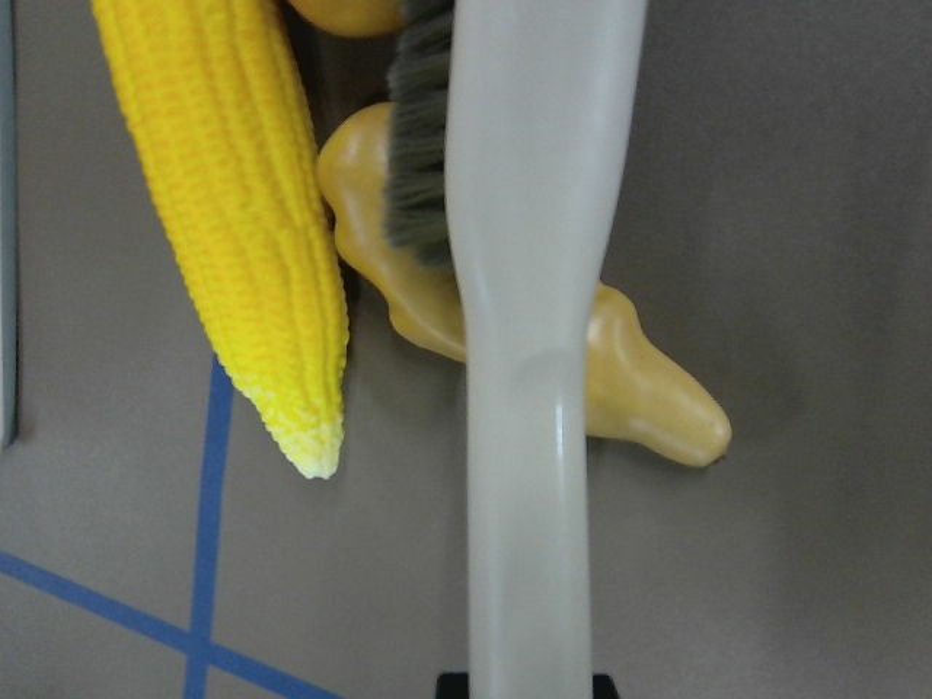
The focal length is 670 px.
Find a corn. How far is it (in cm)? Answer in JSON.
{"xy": [206, 73], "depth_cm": 18.2}
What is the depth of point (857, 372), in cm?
17.3
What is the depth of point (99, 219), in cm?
24.6
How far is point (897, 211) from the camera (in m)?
0.165
